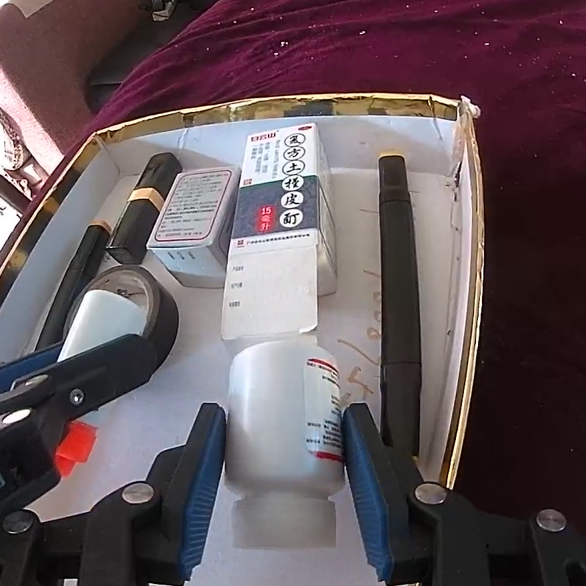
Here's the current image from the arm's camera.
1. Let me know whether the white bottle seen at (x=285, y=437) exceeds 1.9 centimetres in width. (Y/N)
Y
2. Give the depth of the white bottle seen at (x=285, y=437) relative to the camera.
about 10.6 centimetres
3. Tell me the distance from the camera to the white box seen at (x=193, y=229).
about 16.6 centimetres
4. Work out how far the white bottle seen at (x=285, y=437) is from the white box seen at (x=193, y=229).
about 9.8 centimetres
